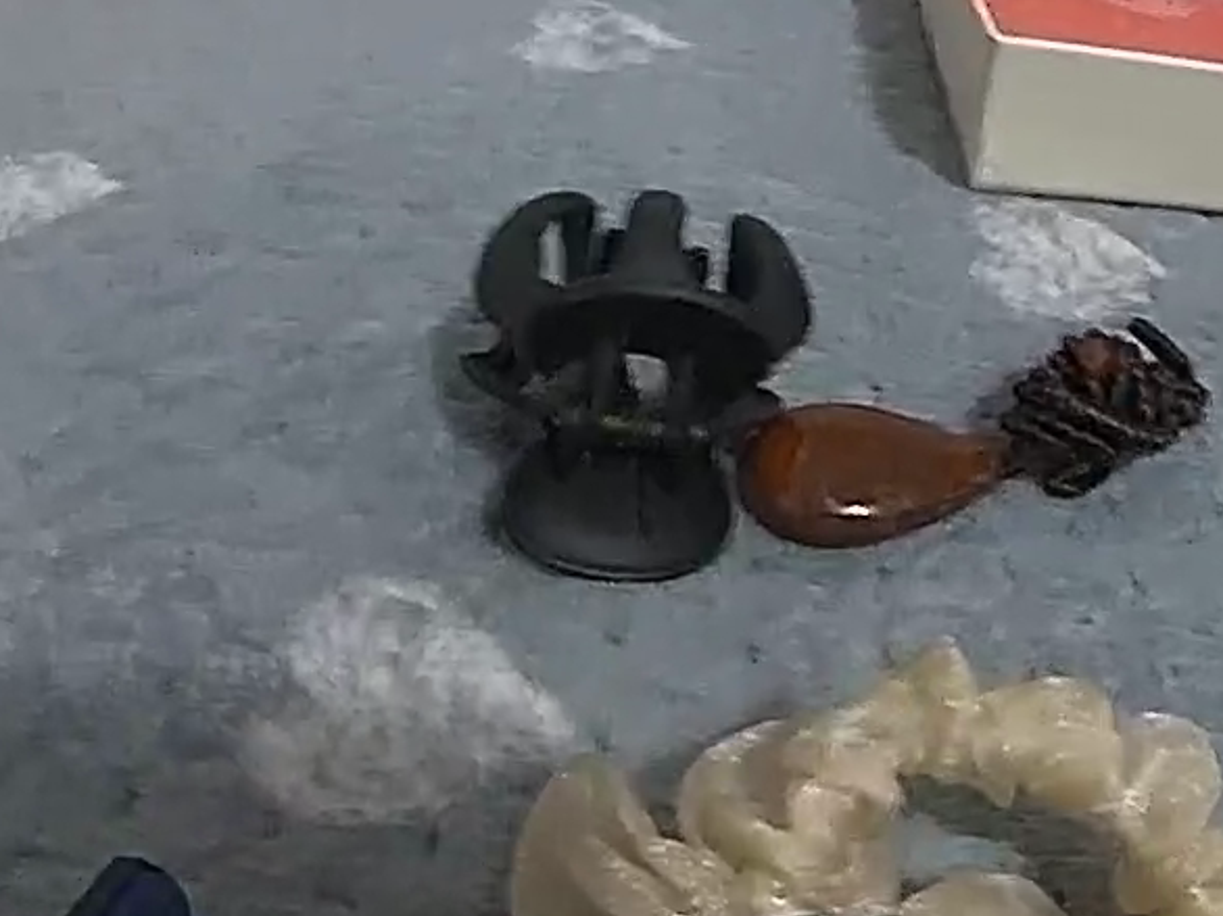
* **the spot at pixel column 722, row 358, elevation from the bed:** 3 cm
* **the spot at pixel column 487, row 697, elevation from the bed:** 0 cm
